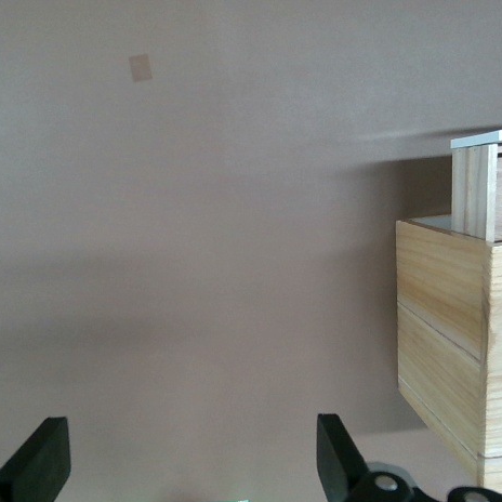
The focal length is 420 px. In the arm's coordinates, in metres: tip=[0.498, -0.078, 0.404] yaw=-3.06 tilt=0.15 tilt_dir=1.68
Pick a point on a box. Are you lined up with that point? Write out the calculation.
Box: at (478, 346)
Spot straight below the gripper: (212, 237)
Error right in the image ~ 0.264 m
Error up in the image ~ -0.083 m
Image right, in the arm's axes = (cos(yaw), sin(yaw)) = (cos(-3.06), sin(-3.06)) = (-0.997, -0.082)
Image up, in the arm's axes = (-sin(yaw), cos(yaw)) = (0.082, -0.997)
Move = error right * image right + error up * image up = 0.264 * (-0.997, -0.082) + (-0.083) * (0.082, -0.997) = (-0.270, 0.061) m
Target = tip + move = (0.498, -0.078) + (-0.270, 0.061) = (0.228, -0.017) m
Length of the move = sqrt((-0.270)**2 + 0.061**2) = 0.277 m
Lined up (within 0.02 m)? 0.277 >= 0.02, so no
